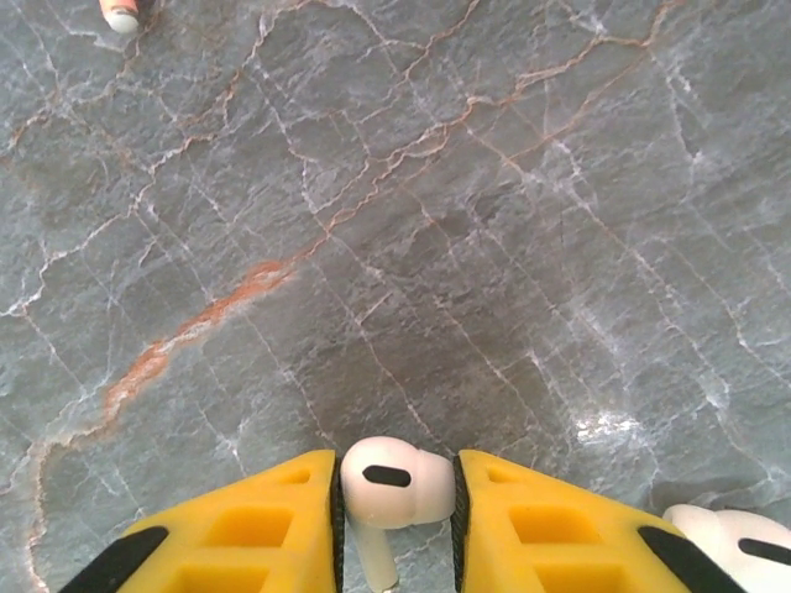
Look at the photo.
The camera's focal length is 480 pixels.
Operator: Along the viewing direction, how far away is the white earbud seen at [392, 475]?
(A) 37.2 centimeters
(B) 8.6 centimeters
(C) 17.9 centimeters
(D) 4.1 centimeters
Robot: B
